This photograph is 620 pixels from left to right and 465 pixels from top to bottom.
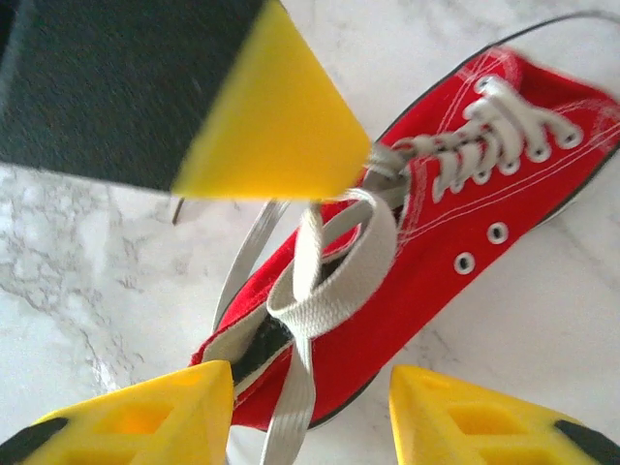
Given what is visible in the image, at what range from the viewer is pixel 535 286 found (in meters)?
0.18

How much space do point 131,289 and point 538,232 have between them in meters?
0.21

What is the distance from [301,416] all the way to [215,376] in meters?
0.04

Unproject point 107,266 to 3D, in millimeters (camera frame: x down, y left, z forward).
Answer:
(17, 110, 206)

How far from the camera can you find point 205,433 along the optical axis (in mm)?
73

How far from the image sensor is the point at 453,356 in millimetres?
169

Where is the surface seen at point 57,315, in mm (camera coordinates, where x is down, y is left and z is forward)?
(42, 133, 199)

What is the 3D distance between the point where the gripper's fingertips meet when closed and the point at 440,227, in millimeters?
76

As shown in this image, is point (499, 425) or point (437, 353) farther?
point (437, 353)

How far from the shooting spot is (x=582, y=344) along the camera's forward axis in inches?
6.48

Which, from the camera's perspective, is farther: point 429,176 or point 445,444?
point 429,176

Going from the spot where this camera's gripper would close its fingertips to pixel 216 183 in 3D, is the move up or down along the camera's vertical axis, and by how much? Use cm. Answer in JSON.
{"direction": "up", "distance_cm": 4.5}

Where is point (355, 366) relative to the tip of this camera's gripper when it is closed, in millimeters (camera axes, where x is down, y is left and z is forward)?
(9, -15, 39)

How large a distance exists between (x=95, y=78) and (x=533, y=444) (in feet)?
0.29

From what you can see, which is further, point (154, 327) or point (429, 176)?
point (154, 327)

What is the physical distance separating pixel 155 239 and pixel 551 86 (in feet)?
0.68

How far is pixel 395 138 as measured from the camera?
0.18 m

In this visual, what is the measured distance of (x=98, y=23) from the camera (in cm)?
5.4

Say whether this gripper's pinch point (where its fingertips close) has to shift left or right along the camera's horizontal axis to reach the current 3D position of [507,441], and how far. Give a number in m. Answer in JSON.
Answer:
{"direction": "right", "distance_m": 0.030}

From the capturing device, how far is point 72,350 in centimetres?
19.0

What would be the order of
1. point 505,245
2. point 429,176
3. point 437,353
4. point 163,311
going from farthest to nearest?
point 163,311 → point 437,353 → point 505,245 → point 429,176

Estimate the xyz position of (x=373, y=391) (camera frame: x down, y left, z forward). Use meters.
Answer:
(0.069, -0.028, 0.167)

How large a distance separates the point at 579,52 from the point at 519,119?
11.5cm

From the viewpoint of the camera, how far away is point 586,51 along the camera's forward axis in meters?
0.22

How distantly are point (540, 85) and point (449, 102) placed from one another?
0.126 ft

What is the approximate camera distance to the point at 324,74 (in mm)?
66

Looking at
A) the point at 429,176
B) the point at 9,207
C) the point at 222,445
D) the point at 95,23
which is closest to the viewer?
the point at 95,23
